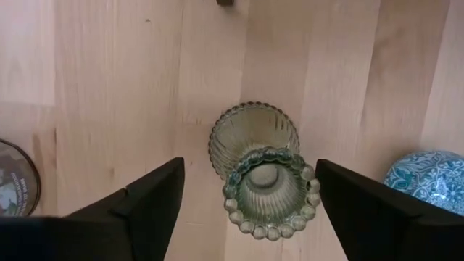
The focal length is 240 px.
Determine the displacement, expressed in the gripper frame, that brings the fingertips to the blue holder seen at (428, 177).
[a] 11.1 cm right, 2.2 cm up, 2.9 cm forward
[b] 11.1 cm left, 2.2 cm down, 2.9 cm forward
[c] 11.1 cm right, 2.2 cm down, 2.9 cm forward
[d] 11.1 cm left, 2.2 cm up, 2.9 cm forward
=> c
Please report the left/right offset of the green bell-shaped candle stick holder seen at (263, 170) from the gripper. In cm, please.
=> 0.4 cm right.
